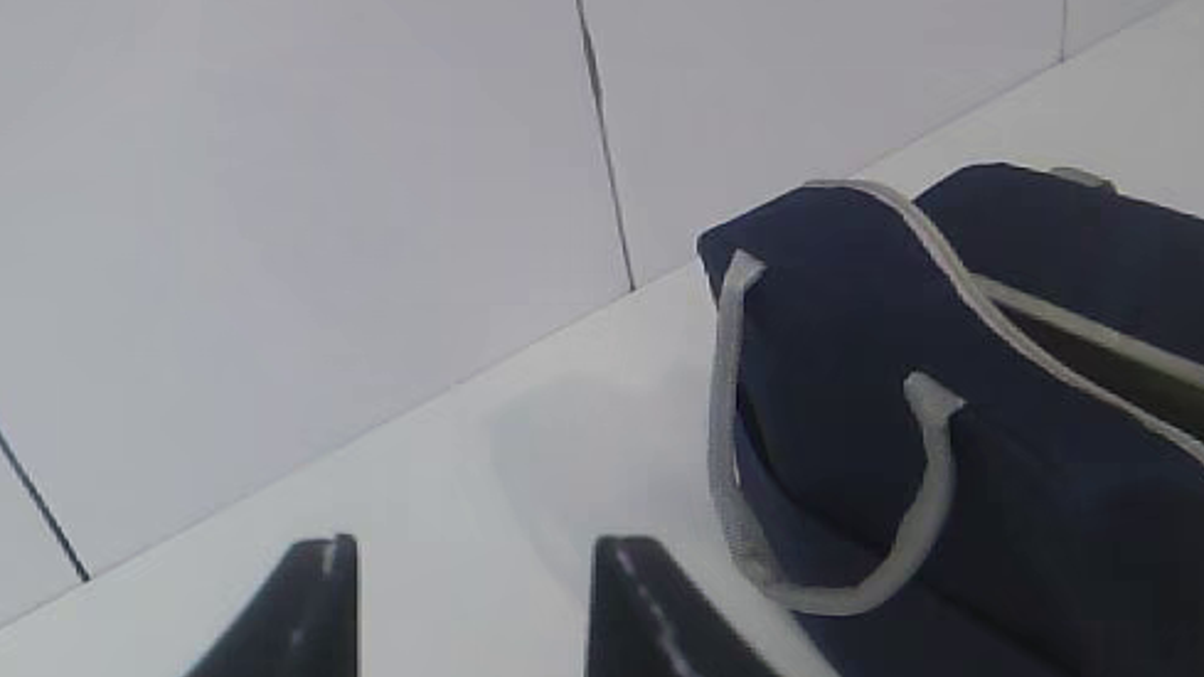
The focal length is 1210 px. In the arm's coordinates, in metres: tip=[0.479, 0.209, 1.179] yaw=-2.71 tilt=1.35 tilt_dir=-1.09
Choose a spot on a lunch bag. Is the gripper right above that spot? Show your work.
Lunch bag: at (1042, 468)
Spot straight below the gripper: below the picture
Error right in the picture ≈ 0.136 m
Error up in the picture ≈ 0.187 m
Picture right, in the arm's axes = (cos(yaw), sin(yaw)) = (cos(-2.71), sin(-2.71)) = (-0.908, -0.418)
Picture up, in the arm's axes = (-sin(yaw), cos(yaw)) = (0.418, -0.908)
Move = error right × picture right + error up × picture up = 0.136 × (-0.908, -0.418) + 0.187 × (0.418, -0.908) = (-0.045, -0.227) m
New position = tip + move = (0.479, 0.209) + (-0.045, -0.227) = (0.434, -0.018) m
Distance to move = √((-0.045)² + (-0.227)²) = 0.231 m
Lined up (within 0.02 m)? 0.231 ≥ 0.02, so no
